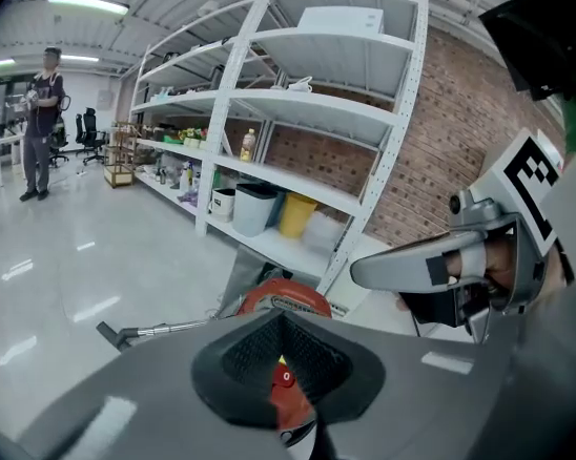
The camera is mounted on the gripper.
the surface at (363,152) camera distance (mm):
1139
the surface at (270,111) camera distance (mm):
997
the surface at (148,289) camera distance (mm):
591
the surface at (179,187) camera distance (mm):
1332
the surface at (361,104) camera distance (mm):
531
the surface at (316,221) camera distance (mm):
1411
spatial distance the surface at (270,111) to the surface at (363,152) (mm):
772
